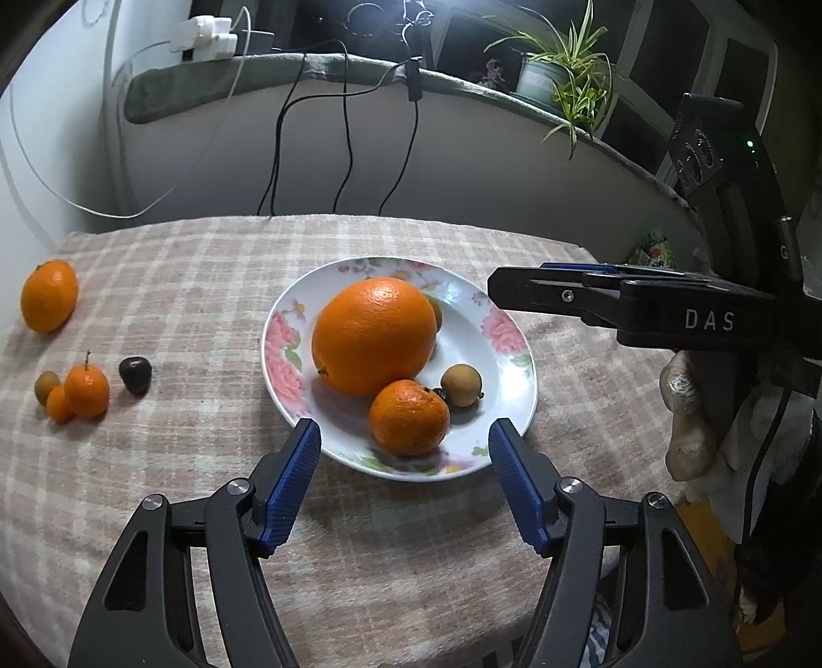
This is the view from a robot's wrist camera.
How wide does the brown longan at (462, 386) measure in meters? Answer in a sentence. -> I'd say 0.024m.
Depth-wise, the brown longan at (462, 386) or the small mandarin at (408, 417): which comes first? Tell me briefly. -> Going with the small mandarin.
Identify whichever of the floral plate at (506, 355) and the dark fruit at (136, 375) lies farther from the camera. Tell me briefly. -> Probably the floral plate.
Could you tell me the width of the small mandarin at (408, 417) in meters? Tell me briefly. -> roughly 0.039m
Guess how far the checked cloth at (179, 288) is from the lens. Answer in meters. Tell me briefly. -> 0.221m.
